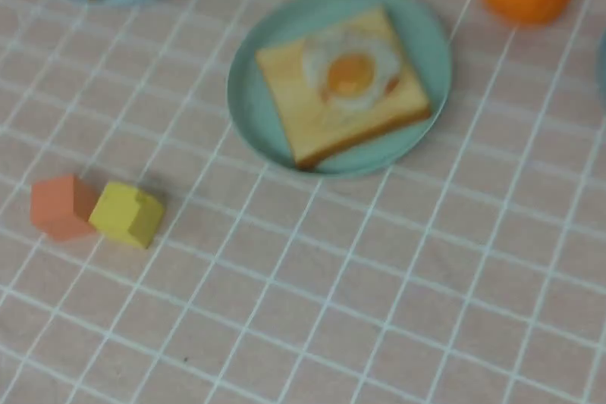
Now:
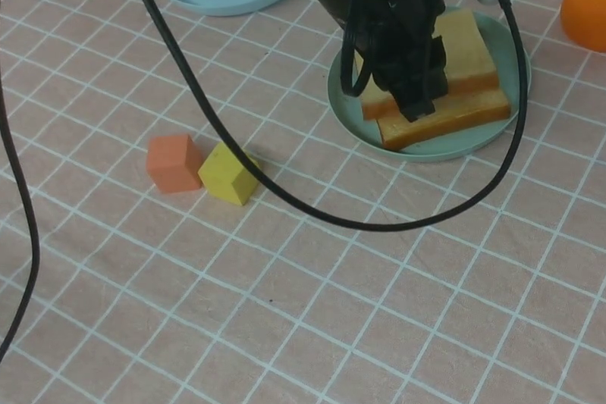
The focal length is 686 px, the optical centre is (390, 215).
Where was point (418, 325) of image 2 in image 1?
[346, 372]
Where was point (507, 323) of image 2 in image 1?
[440, 360]
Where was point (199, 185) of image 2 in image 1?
[93, 230]
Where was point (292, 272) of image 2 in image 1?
[206, 322]
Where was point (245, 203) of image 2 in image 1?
[148, 245]
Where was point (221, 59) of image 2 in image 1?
[108, 66]
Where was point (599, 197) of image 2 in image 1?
[530, 205]
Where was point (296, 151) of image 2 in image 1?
[201, 177]
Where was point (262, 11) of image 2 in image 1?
[147, 5]
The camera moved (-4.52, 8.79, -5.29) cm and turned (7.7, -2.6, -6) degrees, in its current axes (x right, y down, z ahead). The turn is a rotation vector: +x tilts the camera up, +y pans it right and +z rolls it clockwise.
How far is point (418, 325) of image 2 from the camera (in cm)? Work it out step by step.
Same point in image 1: (346, 372)
Lens distortion: small
Without the rotation = (346, 372) rotated by (-7.7, 2.6, 6) degrees = (354, 468)
Shift in y = 468 − 325 = 143 px
Pixels from centre = 468 − 215 = 253 px
Depth = (focal length × move down − pixels from centre × move ahead) / shift = (686 × 8.79 − 253 × (-5.29)) / 143 = (6029.94 − (-1338.37)) / 143 = 7368.31 / 143 = 51.5 cm
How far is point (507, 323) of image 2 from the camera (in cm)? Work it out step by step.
Same point in image 1: (440, 360)
Lens distortion: small
Without the rotation = (440, 360) rotated by (-7.7, 2.6, 6) degrees = (453, 467)
Shift in y = 467 − 323 = 144 px
Pixels from centre = 467 − 215 = 252 px
Depth = (focal length × move down − pixels from centre × move ahead) / shift = (686 × 8.79 − 252 × (-5.29)) / 144 = (6029.94 − (-1333.08)) / 144 = 7363.02 / 144 = 51.1 cm
